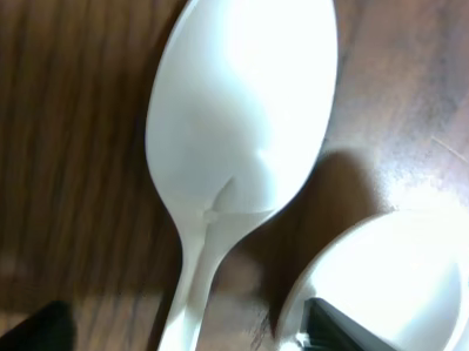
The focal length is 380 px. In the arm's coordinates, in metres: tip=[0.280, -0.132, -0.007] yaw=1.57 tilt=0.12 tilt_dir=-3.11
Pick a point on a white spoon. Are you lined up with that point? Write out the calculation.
White spoon: at (247, 71)
Where the gripper would land: (181, 312)
Gap right in the picture ≈ 0.013 m
Gap up in the picture ≈ 0.061 m
Picture right, in the arm's axes = (cos(yaw), sin(yaw)) = (cos(1.57), sin(1.57)) = (0.001, 1.000)
Picture up, in the arm's axes = (-sin(yaw), cos(yaw)) = (-1.000, 0.001)
Move = gap right × picture right + gap up × picture up = 0.013 × (0.001, 1.000) + 0.061 × (-1.000, 0.001) = (-0.061, 0.013) m
Target = tip + move = (0.280, -0.132) + (-0.061, 0.013) = (0.219, -0.119) m
Distance to move = √((-0.061)² + 0.013²) = 0.062 m
Lined up (within 0.02 m)? 0.062 ≥ 0.02, so no
